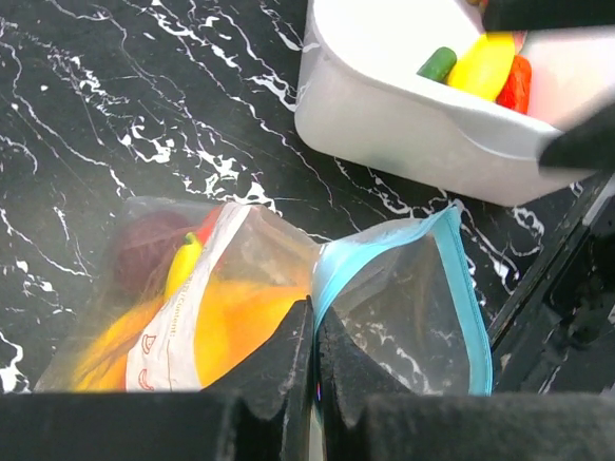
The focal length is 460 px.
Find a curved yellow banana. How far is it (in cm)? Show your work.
Position in the image: (479, 73)
Endpoints: (467, 55), (508, 70)
Apparent span = √((508 - 467)² + (70 - 55)²) = 44 px
Physical span ≈ 4.6 cm
Distance = focal length · physical span / apparent span = 460 · 4.6 / 44 = 48.1 cm
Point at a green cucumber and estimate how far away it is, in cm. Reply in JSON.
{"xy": [439, 63], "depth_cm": 47.3}
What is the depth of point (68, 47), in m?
0.372
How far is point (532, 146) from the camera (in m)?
0.340
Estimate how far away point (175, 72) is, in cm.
40.0
